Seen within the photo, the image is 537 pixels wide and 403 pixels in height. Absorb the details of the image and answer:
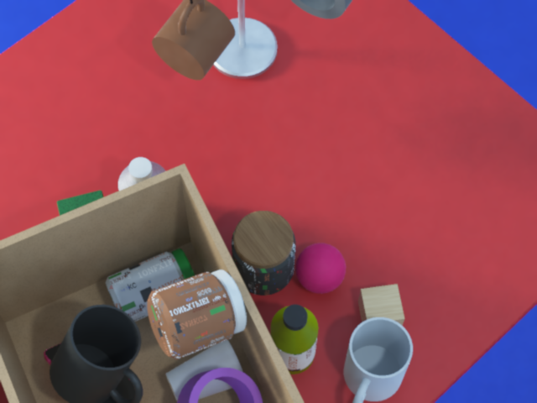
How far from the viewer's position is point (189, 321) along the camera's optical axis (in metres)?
1.245

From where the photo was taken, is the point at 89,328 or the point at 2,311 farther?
the point at 2,311

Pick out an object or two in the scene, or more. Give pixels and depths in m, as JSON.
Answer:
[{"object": "bottle", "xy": [295, 337], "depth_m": 1.355}]

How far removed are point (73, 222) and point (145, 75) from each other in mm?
403

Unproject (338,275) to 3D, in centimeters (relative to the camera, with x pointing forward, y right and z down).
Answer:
(146.8, 9.5, 10.0)

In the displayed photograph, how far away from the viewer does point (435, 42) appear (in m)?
1.690

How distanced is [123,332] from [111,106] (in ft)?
1.398

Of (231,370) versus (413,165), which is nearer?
(231,370)

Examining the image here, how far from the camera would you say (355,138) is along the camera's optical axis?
63.70 inches

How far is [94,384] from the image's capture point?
1.305m

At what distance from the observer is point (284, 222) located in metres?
1.437

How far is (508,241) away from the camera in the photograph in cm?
154.8

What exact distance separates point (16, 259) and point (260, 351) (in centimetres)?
32.3

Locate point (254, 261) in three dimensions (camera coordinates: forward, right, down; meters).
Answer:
(1.414, -0.018, 0.078)

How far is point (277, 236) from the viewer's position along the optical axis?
4.689 ft

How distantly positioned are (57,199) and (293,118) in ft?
1.209

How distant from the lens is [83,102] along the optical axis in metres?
1.642

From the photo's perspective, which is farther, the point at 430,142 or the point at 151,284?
the point at 430,142
